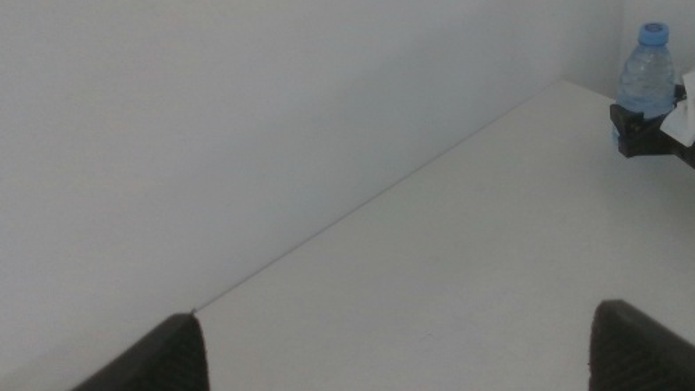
(1) Tell me the distance between the camera and the spot at (173, 252).
Solution: It's roughly 26.9 inches from the lens.
(2) Estimate the distance between the camera and the spot at (528, 181).
Solution: About 31.3 inches.
(3) I'm checking: the spot at (282, 81) further than 20 inches from the camera? (Y/N)
Solution: Y
(4) Verify: the spot at (594, 354) has smaller depth from the camera than the spot at (113, 238). (Y/N)
Solution: Y
(5) how far the spot at (282, 81) from the spot at (173, 252)
Solution: roughly 8.5 inches
(6) Looking at this photo, what's the depth of the spot at (137, 245)?
Solution: The depth is 25.7 inches.
